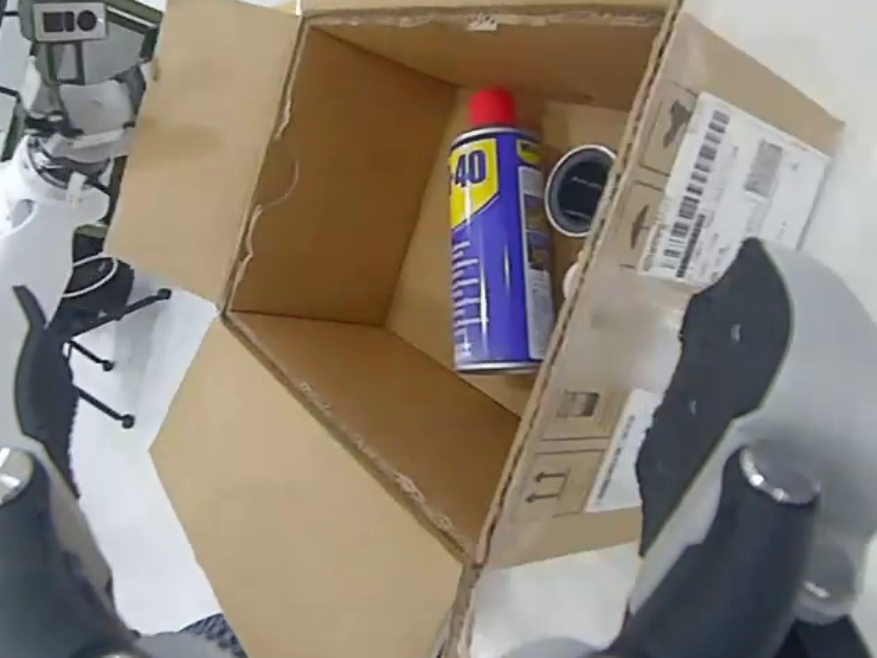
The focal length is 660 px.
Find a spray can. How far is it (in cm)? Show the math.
Pixel: (502, 259)
Opposite edges: (450, 231), (546, 228)
Span in the image = √((546 − 450)² + (231 − 228)²) = 96 px
Physical span ≈ 6.4 cm
Depth = focal length × physical span / span in the image = 660 × 6.4 / 96 = 44.0 cm
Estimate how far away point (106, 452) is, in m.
2.750
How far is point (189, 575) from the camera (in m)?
1.997
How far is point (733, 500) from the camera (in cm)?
6.8
